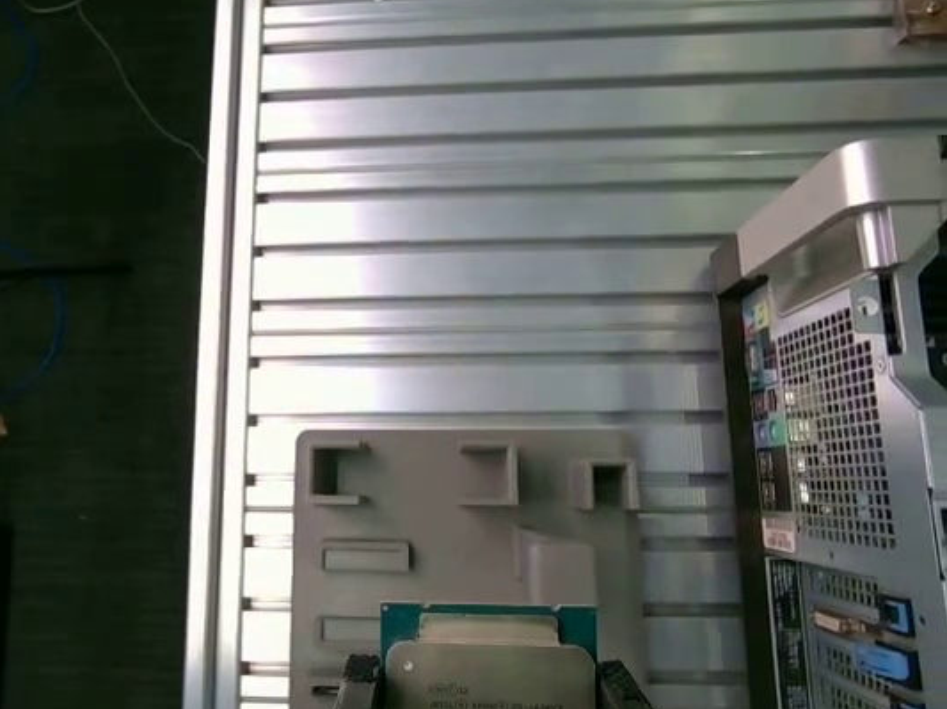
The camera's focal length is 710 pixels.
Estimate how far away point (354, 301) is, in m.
0.49
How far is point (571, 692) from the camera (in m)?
0.13
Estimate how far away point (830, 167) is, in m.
0.32
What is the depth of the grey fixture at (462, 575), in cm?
44.4
